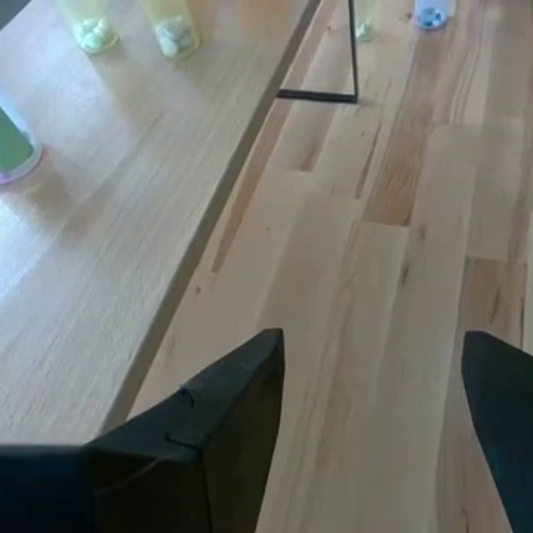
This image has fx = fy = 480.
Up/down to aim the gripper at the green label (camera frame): up
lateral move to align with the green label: 16 centimetres to the left
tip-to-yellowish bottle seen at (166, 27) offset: 11 centimetres to the left / 9 centimetres up / 19 centimetres forward
